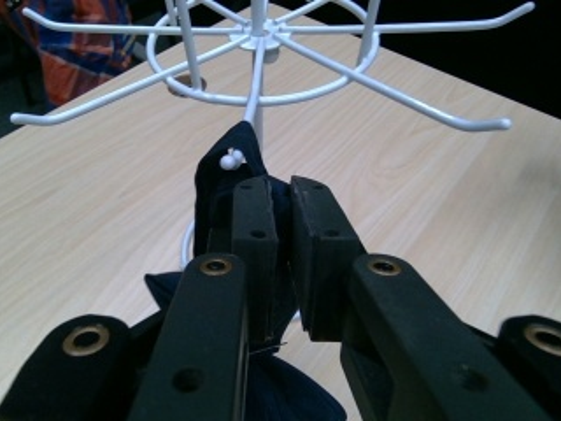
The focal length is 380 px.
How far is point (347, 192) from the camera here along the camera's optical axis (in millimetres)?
384

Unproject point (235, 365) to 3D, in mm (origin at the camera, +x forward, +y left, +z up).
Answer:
(53, 6, -22)

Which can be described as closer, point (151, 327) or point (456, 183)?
point (151, 327)

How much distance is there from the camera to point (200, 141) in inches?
16.38

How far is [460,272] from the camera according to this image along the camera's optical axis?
33.9 cm

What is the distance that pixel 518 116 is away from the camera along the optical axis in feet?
1.559

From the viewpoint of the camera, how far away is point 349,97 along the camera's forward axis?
0.478 meters

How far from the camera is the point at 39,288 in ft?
0.981

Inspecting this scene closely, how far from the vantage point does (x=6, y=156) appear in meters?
0.385

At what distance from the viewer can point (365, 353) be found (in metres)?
0.077

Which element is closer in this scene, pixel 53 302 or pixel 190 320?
pixel 190 320

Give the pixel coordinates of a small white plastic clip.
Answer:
[232, 158]

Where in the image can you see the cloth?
(220, 186)

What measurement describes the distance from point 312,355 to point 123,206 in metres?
0.219

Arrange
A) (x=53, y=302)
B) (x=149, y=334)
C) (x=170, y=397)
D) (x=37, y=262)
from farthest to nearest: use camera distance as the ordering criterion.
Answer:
(x=37, y=262), (x=53, y=302), (x=149, y=334), (x=170, y=397)

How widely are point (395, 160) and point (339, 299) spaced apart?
1.161 ft

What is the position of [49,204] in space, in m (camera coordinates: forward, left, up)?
(0.350, 0.223, 0.006)

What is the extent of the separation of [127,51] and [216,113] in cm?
65.3

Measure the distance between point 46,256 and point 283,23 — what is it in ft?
0.920
